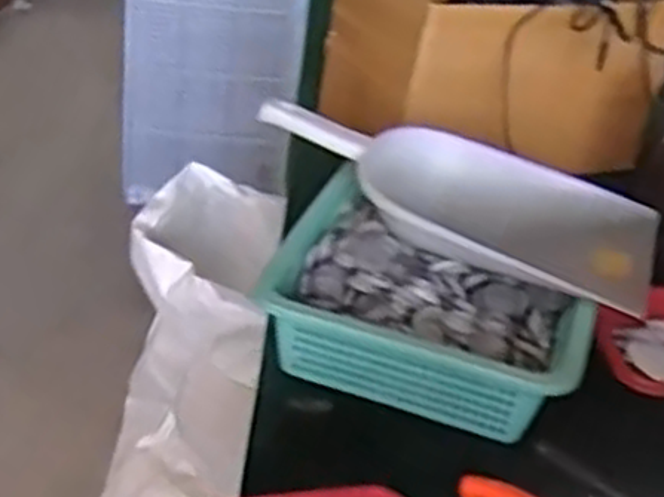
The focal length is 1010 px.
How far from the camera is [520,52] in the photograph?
1186mm

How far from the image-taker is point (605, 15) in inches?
45.62

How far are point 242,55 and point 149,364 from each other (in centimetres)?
106.8

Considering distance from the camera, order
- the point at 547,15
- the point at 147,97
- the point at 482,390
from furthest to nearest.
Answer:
1. the point at 147,97
2. the point at 547,15
3. the point at 482,390

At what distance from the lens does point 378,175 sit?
0.983m

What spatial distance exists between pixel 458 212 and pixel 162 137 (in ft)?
4.628

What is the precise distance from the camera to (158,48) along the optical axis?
2.197 metres

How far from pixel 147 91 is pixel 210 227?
3.017 feet

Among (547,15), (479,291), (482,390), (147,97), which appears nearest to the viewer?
(482,390)

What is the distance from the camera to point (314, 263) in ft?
3.059

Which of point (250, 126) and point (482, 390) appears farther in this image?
point (250, 126)

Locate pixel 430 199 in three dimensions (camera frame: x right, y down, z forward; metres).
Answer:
(0.094, -0.048, 0.997)

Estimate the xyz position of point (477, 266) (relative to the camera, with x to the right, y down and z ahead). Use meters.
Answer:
(0.134, 0.017, 0.956)

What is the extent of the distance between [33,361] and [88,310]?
12.05 inches

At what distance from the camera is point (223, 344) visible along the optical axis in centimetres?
122.2

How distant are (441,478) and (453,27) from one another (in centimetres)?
53.3

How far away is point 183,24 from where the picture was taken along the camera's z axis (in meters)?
2.196

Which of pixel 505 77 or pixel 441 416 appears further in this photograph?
pixel 505 77

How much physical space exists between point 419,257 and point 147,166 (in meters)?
1.468

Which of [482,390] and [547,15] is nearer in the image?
[482,390]

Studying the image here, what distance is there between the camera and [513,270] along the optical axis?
96.3 centimetres

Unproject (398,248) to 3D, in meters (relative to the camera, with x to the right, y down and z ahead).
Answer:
(0.063, 0.000, 0.974)

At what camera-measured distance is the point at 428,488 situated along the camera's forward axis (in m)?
0.860
